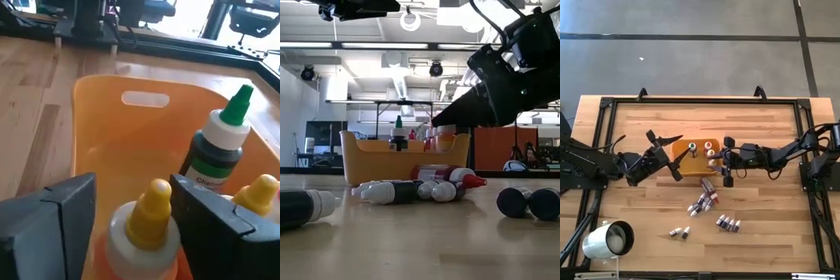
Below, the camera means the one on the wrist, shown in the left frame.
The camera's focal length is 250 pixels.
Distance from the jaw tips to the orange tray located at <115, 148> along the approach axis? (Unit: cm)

15.5

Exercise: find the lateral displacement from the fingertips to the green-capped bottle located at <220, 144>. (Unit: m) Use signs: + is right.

0.059

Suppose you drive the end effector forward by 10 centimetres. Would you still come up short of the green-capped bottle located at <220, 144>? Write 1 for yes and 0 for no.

0

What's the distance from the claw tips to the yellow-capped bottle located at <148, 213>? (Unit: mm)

28

